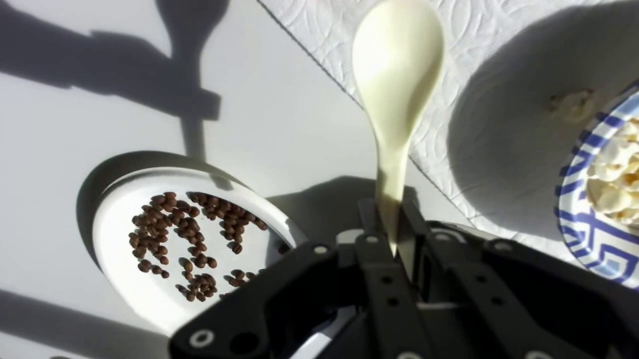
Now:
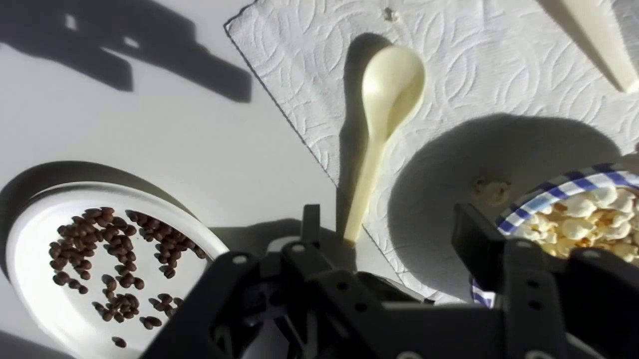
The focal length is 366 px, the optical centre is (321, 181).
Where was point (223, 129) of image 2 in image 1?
[261, 93]
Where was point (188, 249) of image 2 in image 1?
[250, 222]
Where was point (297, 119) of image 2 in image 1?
[332, 65]
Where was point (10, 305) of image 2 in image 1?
[109, 296]
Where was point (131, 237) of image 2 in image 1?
[196, 218]
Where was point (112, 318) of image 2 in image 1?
[194, 298]
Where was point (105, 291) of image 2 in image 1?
[184, 273]
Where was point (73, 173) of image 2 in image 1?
[133, 163]
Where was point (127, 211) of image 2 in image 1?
[187, 193]
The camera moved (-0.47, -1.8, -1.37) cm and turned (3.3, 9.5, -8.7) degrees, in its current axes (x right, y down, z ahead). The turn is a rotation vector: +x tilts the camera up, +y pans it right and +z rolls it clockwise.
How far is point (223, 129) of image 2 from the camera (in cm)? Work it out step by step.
Same point in image 1: (261, 93)
Lens distortion: small
Corrected for the turn = (261, 93) rotated by (-3.3, -9.5, 8.7) degrees = (211, 99)
Disparity in y = 99 - 129 = -30 px
Pixels from centre = 99 - 181 = -82 px
Depth = (focal length * move down - pixels from centre * move ahead) / disparity = (366 * (-1.8) - (-82) * (-1.37)) / (-30) = (-658.8 - 112.34) / (-30) = -771.14 / (-30) = 25.7 cm
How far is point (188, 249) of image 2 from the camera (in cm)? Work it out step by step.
Same point in image 1: (250, 222)
Lens distortion: small
Corrected for the turn = (250, 222) rotated by (-3.3, -9.5, 8.7) degrees = (176, 229)
Disparity in y = 229 - 249 = -20 px
Pixels from centre = 229 - 181 = 48 px
Depth = (focal length * move down - pixels from centre * move ahead) / disparity = (366 * (-1.8) - 48 * (-1.37)) / (-20) = (-658.8 - (-65.76)) / (-20) = -593.04 / (-20) = 29.7 cm
